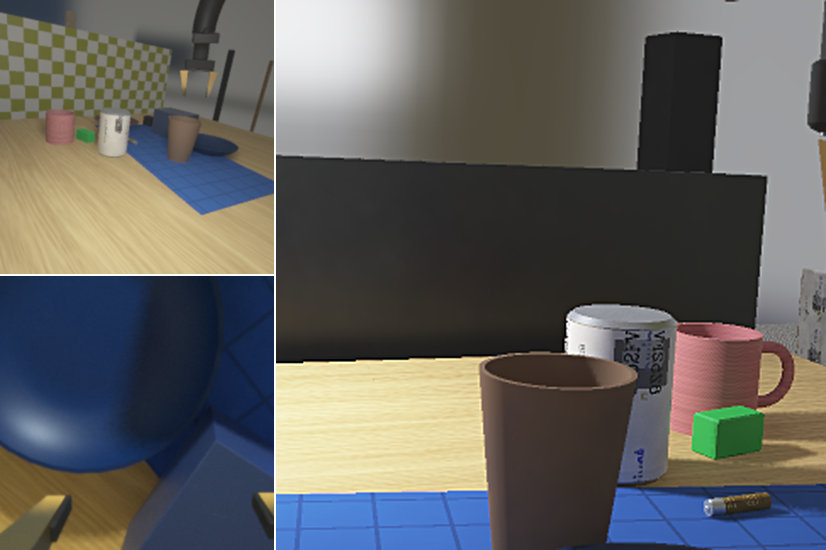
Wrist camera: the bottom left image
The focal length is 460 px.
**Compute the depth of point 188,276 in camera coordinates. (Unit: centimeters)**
26.3 cm

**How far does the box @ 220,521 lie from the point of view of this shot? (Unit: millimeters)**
222 mm

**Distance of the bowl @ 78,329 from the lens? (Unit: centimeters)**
29.2 cm

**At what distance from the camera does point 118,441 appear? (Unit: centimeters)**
29.0 cm

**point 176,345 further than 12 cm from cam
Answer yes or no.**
Yes

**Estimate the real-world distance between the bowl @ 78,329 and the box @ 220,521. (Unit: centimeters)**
14.8 cm

